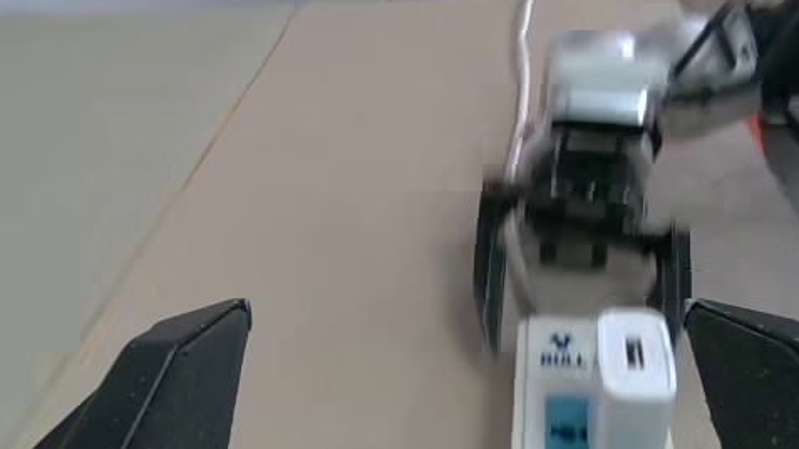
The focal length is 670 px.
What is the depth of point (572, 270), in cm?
34.6
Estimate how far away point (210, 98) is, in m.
0.575
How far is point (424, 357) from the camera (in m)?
0.325
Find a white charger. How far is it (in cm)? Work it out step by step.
Location: (630, 418)
Edges: (599, 392), (673, 397)
Apparent span = √((673 - 599)² + (397 - 392)²) = 74 px
Physical span ≈ 2.2 cm
Distance = focal length · physical span / apparent span = 670 · 2.2 / 74 = 19.9 cm
